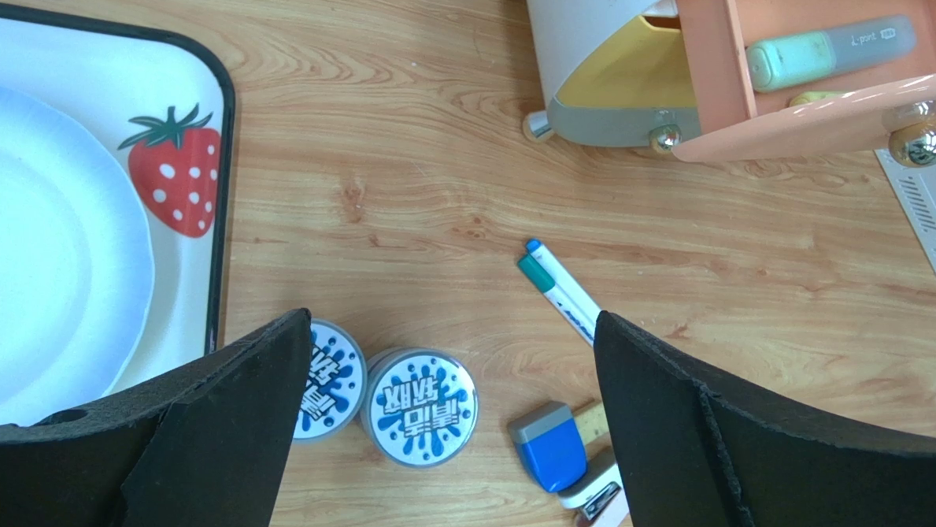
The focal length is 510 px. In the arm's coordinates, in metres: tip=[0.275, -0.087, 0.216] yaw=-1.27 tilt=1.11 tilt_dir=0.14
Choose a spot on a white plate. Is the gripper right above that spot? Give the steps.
White plate: at (47, 238)
Spot straight below the gripper: (359, 348)
Error right in the image ≈ -0.179 m
Error up in the image ≈ 0.055 m
Image right, in the arm's axes = (cos(yaw), sin(yaw)) = (cos(-1.27), sin(-1.27)) = (0.296, -0.955)
Image up, in the arm's axes = (-sin(yaw), cos(yaw)) = (0.955, 0.296)
Move = error right × image right + error up × image up = -0.179 × (0.296, -0.955) + 0.055 × (0.955, 0.296) = (0.000, 0.187) m
New position = tip + move = (0.275, -0.087) + (0.000, 0.187) = (0.275, 0.100) m
Length of the move = √(0.000² + 0.187²) = 0.187 m
Lined up (within 0.02 m)? 0.187 ≥ 0.02, so no
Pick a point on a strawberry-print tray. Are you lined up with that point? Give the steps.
Strawberry-print tray: at (131, 79)
Spot straight below the gripper: (359, 348)
Error right in the image ≈ -0.152 m
Error up in the image ≈ 0.162 m
Image right, in the arm's axes = (cos(yaw), sin(yaw)) = (cos(-1.27), sin(-1.27)) = (0.296, -0.955)
Image up, in the arm's axes = (-sin(yaw), cos(yaw)) = (0.955, 0.296)
Move = error right × image right + error up × image up = -0.152 × (0.296, -0.955) + 0.162 × (0.955, 0.296) = (0.110, 0.193) m
New position = tip + move = (0.275, -0.087) + (0.110, 0.193) = (0.385, 0.106) m
Length of the move = √(0.110² + 0.193²) = 0.222 m
Lined up (within 0.02 m)? 0.222 ≥ 0.02, so no
